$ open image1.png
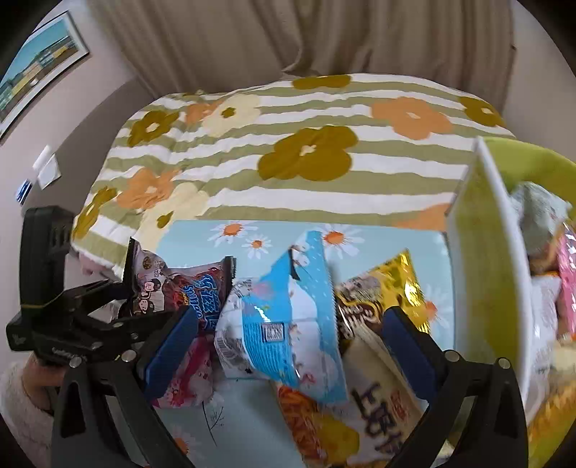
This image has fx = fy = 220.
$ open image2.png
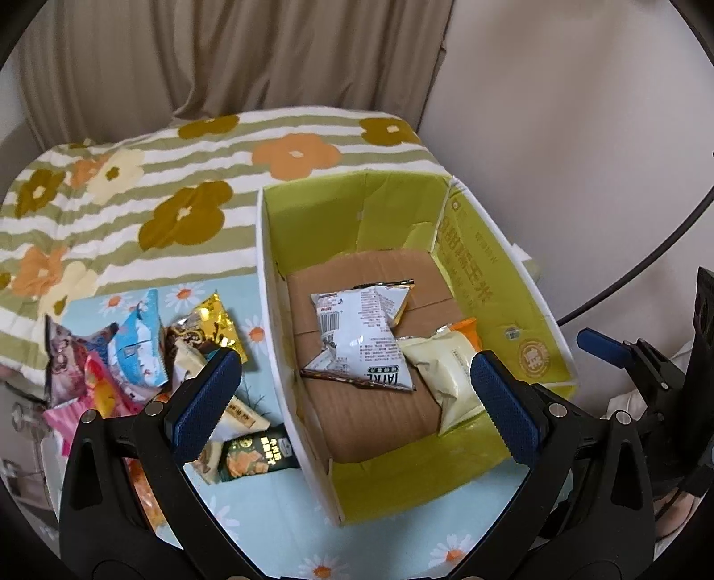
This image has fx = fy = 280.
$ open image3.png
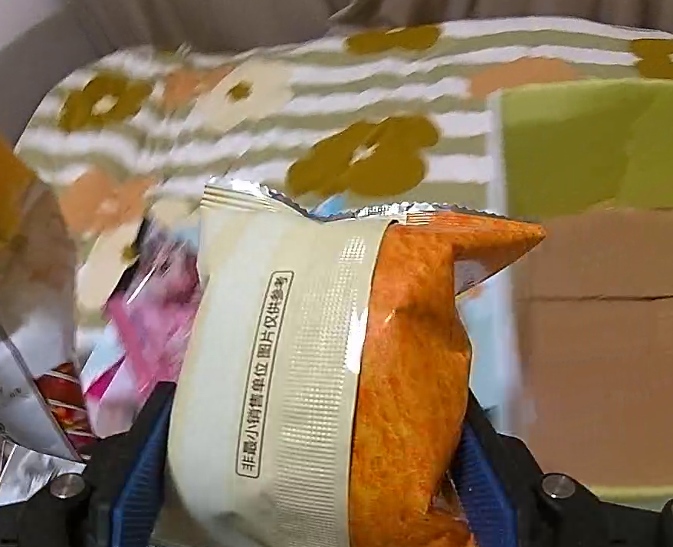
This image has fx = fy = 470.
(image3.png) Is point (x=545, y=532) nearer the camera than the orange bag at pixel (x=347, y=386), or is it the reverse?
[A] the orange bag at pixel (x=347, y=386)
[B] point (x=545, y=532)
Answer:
B
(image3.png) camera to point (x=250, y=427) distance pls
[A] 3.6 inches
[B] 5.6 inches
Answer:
A
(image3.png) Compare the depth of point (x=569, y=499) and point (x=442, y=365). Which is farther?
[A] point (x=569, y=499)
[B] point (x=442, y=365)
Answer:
B
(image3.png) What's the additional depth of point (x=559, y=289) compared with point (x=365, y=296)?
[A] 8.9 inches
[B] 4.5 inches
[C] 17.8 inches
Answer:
A
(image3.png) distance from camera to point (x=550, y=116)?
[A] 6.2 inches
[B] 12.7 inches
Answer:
B
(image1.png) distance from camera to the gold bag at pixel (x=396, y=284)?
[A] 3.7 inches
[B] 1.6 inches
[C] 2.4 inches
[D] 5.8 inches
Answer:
D
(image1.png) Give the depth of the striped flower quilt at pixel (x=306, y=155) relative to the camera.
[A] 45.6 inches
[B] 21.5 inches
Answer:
B
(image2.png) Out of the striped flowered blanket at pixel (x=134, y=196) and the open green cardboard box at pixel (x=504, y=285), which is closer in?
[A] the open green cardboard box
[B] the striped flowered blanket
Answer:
A
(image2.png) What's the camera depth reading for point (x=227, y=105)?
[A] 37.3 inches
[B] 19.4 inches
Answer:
A
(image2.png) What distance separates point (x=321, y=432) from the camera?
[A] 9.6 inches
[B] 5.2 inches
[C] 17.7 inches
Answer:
A
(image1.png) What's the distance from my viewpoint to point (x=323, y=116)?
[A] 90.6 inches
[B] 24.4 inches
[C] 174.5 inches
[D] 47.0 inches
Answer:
B
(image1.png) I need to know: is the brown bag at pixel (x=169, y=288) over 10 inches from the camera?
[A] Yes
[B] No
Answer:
B
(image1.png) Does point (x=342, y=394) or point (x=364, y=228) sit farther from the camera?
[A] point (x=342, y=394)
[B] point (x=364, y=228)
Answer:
B
